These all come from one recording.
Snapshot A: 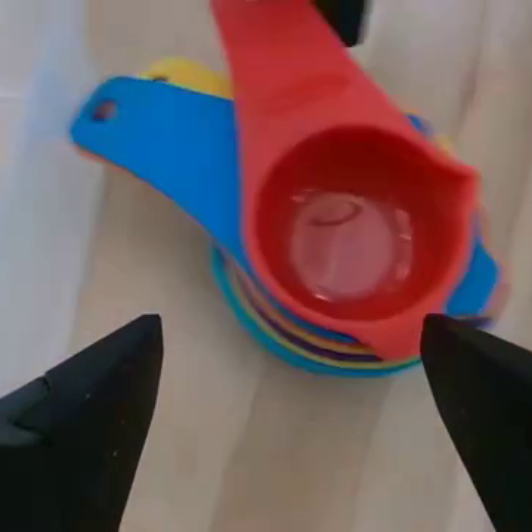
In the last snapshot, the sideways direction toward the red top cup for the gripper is right.
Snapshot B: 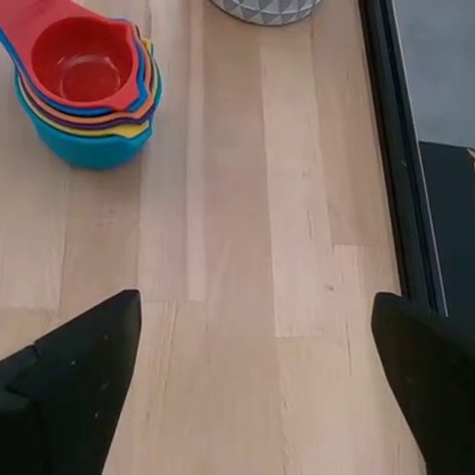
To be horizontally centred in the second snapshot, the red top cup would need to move right.
